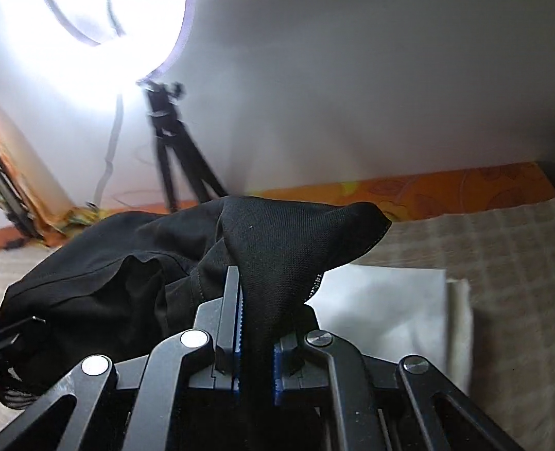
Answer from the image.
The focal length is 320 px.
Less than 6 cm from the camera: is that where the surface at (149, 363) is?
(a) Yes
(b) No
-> b
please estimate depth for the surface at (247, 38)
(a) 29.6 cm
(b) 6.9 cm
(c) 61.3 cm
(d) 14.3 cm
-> a
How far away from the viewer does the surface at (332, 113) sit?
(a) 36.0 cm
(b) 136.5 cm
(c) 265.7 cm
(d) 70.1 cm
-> a
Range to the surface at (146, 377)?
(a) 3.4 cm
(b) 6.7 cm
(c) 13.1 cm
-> b
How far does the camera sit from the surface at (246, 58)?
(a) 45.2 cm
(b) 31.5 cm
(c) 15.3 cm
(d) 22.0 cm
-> b
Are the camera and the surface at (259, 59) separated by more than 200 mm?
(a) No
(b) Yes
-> b
